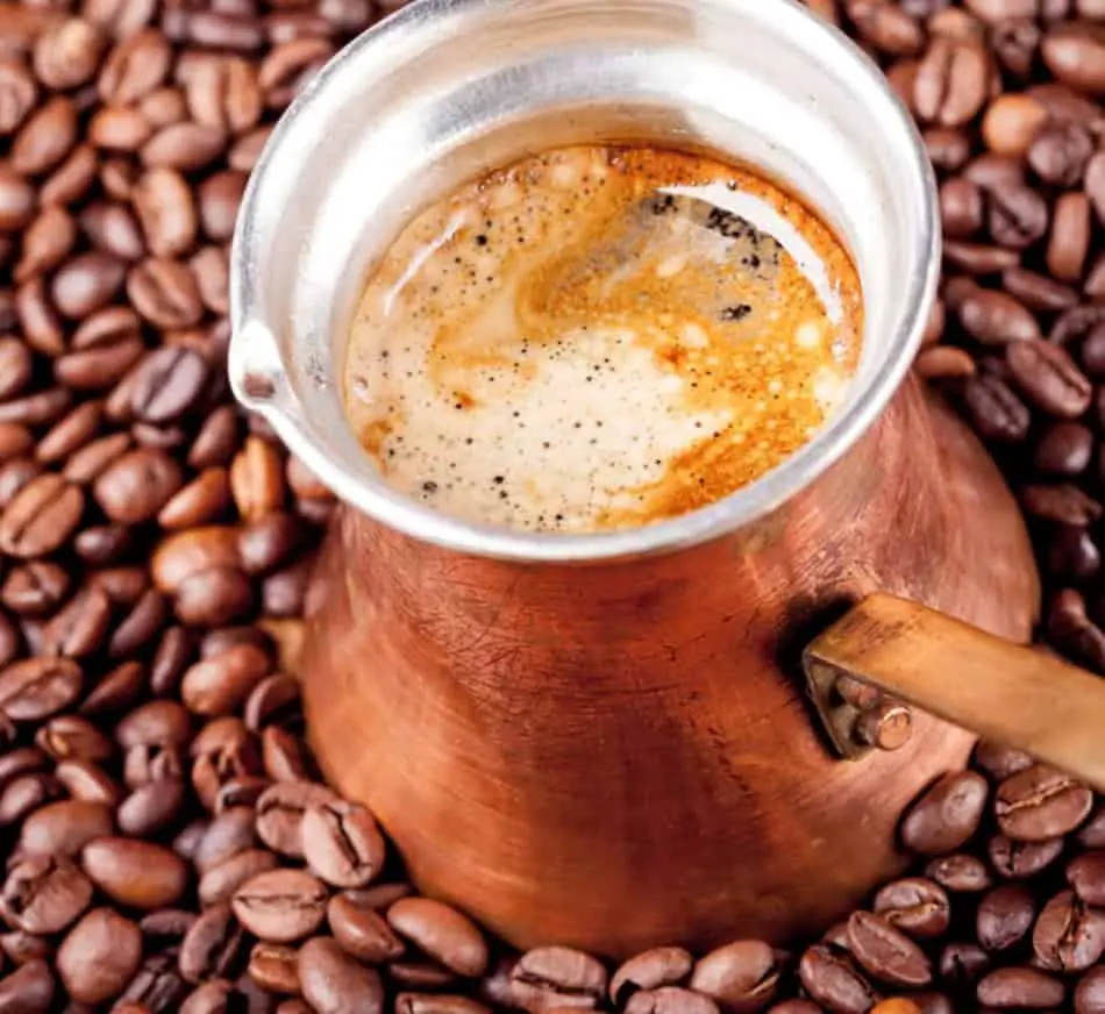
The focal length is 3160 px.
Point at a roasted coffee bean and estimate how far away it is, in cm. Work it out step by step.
Location: (135, 872)
Opposite edges: (80, 856), (185, 887)
Apparent size = sqrt((185 - 80)^2 + (887 - 856)^2) = 109 px
True size ≈ 1.1 cm
Depth = focal length * true size / apparent size = 3160 * 1.1 / 109 = 31.9 cm
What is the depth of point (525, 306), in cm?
29.8
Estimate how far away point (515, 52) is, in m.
0.29
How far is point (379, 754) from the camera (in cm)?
30.4
